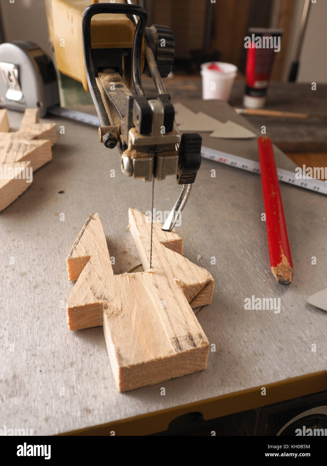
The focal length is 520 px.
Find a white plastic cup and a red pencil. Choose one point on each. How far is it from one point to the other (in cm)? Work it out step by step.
White plastic cup: pixel (217, 80), depth ~ 62.7 cm
Red pencil: pixel (274, 215), depth ~ 36.5 cm
Gap across the image ~ 17.3 cm
Depth gap = 62.7 - 36.5 = 26.2 cm
Total distance = sqrt(gap across the image**2 + depth gap**2) = sqrt(17.3**2 + 26.2**2) = 31.4 cm
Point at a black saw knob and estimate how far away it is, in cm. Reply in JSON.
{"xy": [161, 48], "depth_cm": 34.8}
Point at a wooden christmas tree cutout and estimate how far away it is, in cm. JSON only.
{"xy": [141, 303], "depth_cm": 28.8}
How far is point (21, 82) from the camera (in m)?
0.494
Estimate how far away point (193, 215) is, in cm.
38.6
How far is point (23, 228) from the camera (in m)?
0.364
